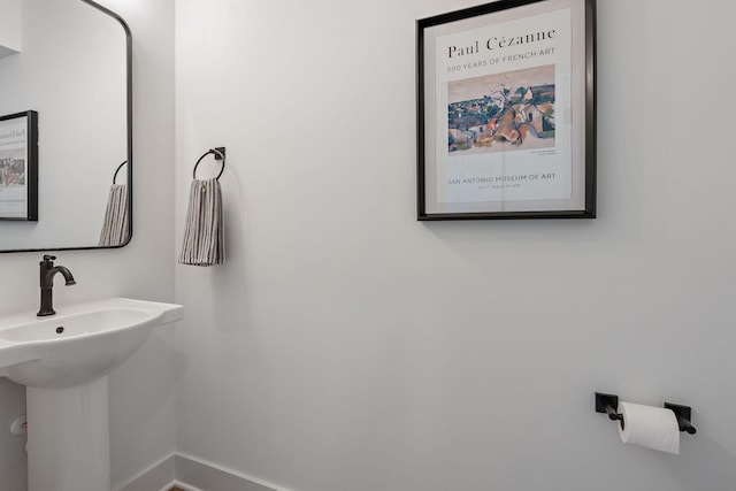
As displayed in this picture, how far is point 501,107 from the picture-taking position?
112cm

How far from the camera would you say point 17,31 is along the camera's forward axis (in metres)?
1.25

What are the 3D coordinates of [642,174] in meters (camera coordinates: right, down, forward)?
(0.74, -0.19, 1.01)

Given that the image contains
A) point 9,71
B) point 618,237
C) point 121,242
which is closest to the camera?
point 618,237

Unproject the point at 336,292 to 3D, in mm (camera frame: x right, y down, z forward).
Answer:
(-119, 178, 1416)

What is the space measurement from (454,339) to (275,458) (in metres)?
0.93

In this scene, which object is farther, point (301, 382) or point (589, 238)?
point (301, 382)

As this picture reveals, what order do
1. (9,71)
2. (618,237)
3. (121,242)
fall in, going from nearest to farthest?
(618,237), (9,71), (121,242)

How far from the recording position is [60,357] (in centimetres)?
101

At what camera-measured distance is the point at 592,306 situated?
1068mm

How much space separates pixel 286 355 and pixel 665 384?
4.07 feet

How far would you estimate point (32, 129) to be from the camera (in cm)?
129

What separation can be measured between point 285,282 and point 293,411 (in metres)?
0.52

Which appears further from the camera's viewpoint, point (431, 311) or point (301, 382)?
point (301, 382)

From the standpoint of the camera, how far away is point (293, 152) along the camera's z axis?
1.49m

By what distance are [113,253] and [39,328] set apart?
433mm

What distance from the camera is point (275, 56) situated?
152 centimetres

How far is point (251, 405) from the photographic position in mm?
1604

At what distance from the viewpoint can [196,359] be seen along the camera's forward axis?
1.75 m

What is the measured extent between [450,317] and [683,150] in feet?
2.55

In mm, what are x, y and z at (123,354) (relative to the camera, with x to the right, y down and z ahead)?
(-758, 339, 1167)

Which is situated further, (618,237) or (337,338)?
(337,338)

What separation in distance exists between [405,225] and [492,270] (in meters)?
0.32
